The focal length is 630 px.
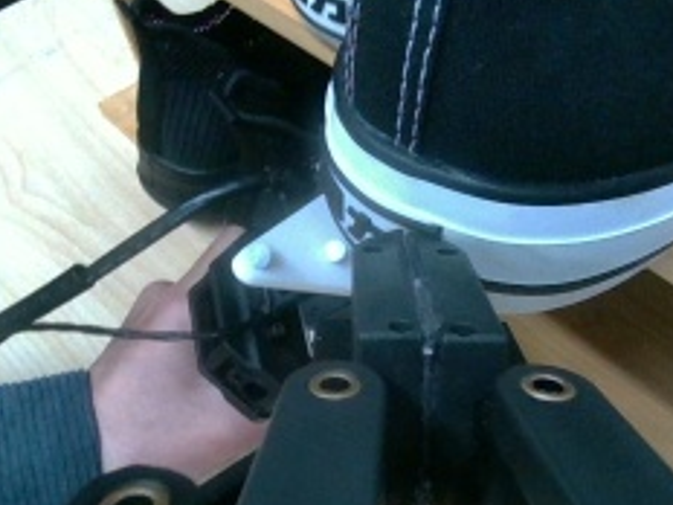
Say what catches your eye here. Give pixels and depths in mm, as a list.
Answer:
- sneaker (657,71): 108 mm

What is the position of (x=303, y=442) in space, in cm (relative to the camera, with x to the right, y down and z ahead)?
(-0.3, 1.9, 6.4)

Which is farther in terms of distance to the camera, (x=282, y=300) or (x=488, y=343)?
(x=282, y=300)

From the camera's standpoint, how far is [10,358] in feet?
1.12

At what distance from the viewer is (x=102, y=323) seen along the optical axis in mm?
351

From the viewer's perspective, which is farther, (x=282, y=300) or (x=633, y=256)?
(x=282, y=300)

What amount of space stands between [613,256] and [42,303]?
0.668 feet

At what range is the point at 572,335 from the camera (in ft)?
1.06

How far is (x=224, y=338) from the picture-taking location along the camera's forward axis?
0.22m

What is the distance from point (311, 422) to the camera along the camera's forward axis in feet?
0.22

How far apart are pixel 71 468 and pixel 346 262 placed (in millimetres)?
143

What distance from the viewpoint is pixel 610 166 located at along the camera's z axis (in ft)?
0.39

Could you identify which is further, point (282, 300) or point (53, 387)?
point (53, 387)

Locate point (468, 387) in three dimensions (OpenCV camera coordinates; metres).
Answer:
(0.017, 0.017, 0.080)

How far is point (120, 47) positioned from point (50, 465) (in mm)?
354

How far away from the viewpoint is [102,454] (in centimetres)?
24.4

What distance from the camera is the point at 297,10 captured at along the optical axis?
0.580ft
